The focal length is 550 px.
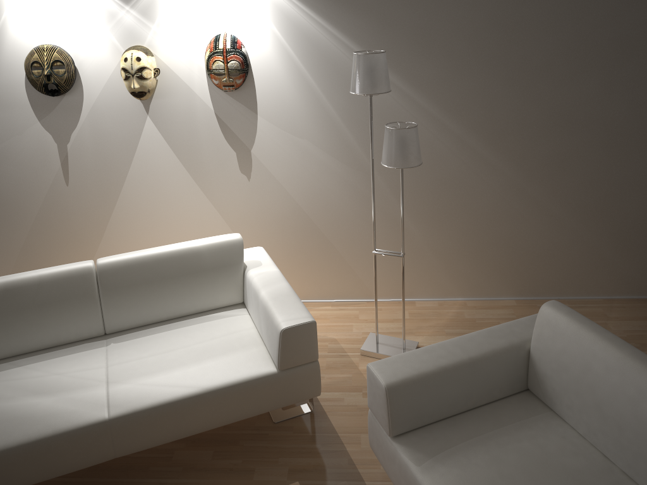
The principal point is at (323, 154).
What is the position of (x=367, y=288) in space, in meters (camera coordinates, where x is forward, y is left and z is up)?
(3.62, -0.29, -0.88)

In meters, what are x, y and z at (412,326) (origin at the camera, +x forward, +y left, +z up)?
(3.34, -0.54, -1.04)

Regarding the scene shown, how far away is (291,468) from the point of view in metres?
2.35

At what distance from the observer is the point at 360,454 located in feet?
7.90

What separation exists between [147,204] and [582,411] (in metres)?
2.68

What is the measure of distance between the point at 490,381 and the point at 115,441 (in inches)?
58.3

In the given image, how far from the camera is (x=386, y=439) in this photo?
2013 millimetres

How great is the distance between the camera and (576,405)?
1.94 metres

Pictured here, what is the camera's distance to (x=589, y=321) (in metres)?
2.01

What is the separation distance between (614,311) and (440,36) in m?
1.99

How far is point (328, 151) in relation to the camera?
3.40m

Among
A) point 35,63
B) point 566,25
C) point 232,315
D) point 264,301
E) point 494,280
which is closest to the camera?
point 264,301

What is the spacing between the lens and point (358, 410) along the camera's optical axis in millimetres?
2670

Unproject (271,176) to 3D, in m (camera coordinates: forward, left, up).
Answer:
(3.46, 0.33, -0.14)

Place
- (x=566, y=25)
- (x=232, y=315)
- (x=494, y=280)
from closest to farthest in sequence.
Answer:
1. (x=232, y=315)
2. (x=566, y=25)
3. (x=494, y=280)

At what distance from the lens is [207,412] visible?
2.30 m

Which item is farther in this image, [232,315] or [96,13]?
[96,13]

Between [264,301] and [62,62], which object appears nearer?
[264,301]

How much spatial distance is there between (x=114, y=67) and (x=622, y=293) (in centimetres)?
347

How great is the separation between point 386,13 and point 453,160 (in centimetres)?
97

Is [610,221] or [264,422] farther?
[610,221]

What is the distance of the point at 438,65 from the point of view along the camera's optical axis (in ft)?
10.6

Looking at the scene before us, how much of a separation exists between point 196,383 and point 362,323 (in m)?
1.32
